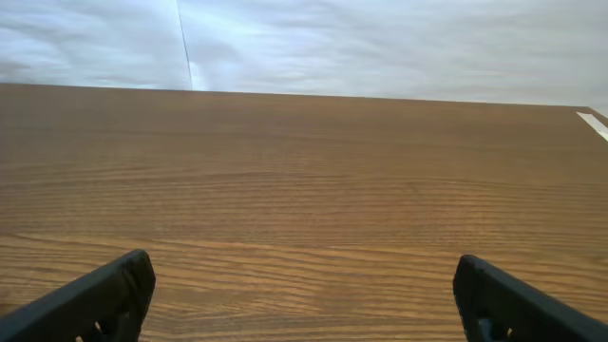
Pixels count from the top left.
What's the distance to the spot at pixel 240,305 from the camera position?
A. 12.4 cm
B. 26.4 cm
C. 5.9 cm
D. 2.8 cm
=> B.
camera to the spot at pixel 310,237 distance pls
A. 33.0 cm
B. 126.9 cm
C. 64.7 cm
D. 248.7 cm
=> A.
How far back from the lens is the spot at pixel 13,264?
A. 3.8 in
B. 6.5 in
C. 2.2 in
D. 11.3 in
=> D.
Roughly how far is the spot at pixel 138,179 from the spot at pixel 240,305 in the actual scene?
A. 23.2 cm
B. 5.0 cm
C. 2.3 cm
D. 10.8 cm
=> A.
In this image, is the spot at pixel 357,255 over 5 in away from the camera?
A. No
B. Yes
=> B.
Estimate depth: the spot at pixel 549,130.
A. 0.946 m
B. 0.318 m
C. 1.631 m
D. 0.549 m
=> D.
